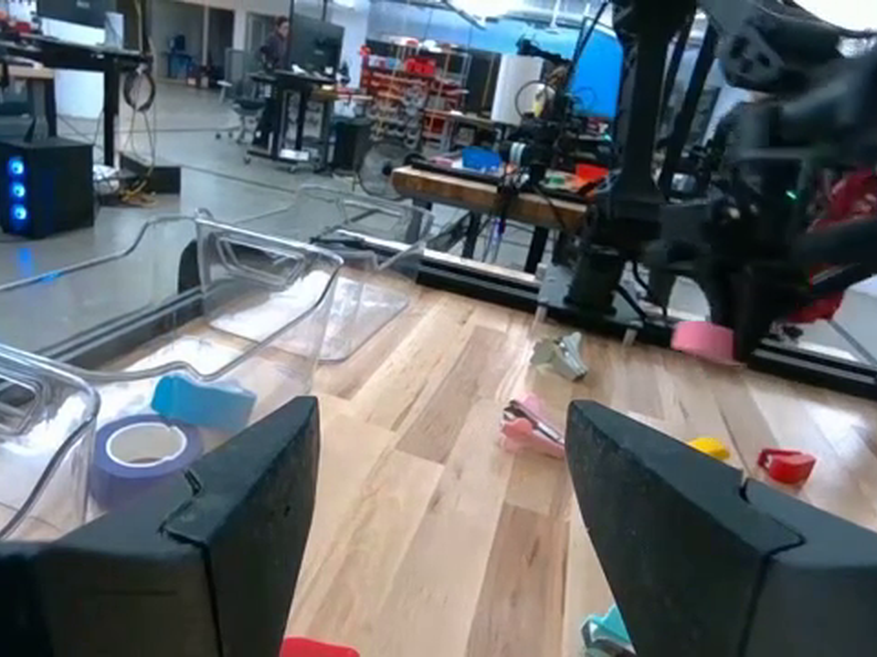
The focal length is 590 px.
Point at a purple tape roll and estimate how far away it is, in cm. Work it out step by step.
Pixel: (147, 448)
Opposite edges: (89, 478), (183, 425)
Size in pixels = sqrt((183 - 89)**2 + (478 - 425)**2) = 108 px
Physical size ~ 5.8 cm
Depth = focal length * physical size / size in pixels = 590 * 5.8 / 108 = 31.7 cm
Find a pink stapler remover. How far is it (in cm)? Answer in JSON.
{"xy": [528, 435], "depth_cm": 45.7}
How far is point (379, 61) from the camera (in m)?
4.394
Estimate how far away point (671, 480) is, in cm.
7.4
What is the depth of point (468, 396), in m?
0.517
